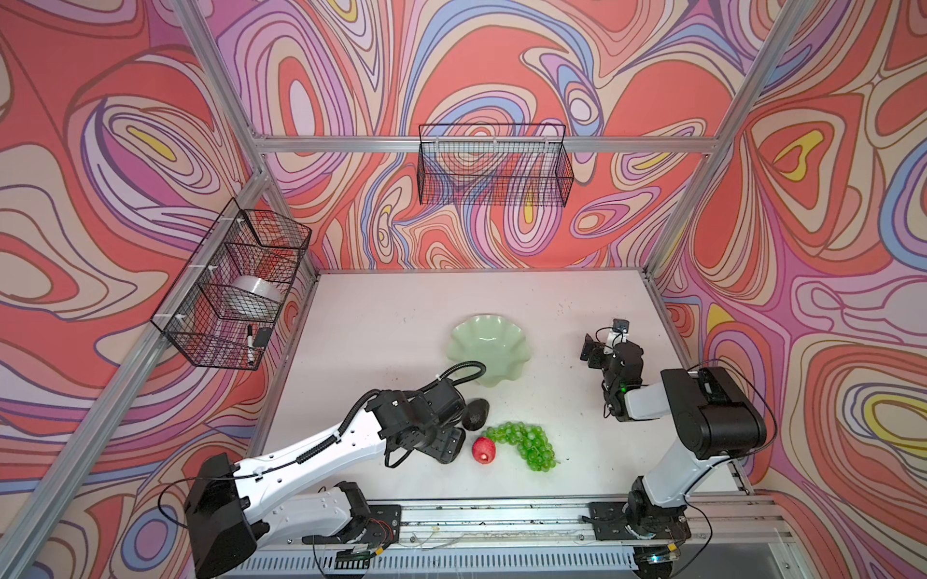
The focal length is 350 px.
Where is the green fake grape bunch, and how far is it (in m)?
(532, 444), 0.820 m
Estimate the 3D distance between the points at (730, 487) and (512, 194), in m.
0.922
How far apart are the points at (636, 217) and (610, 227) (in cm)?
8.2
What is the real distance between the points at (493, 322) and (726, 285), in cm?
61.2
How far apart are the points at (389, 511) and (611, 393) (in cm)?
54.6
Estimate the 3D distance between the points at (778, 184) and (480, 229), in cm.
74.3
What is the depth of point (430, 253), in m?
1.227
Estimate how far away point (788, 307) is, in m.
0.732
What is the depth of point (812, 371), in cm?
68.8
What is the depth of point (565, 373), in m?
0.991
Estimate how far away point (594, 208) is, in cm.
110.1
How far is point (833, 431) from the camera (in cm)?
65.0
